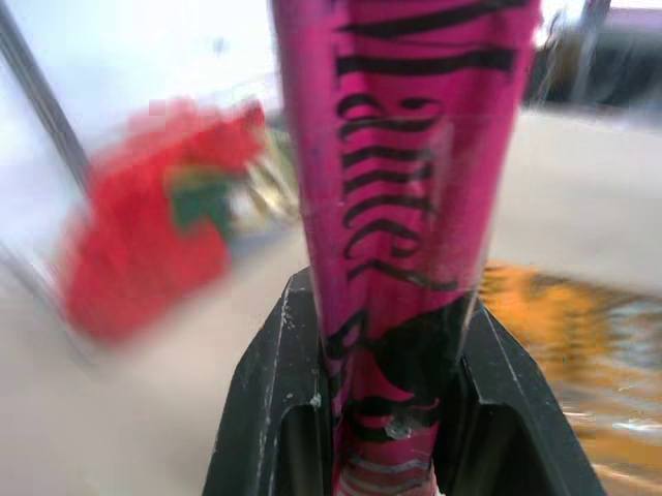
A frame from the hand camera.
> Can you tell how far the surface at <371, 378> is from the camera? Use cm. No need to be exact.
I'd say 6 cm.
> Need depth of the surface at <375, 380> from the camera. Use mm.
Estimated at 60 mm.
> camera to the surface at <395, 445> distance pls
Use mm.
Roughly 64 mm from the viewpoint.
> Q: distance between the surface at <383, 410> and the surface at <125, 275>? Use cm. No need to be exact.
Estimated: 30 cm.
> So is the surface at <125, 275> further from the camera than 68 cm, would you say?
Nope.
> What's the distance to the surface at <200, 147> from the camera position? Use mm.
Close to 336 mm.
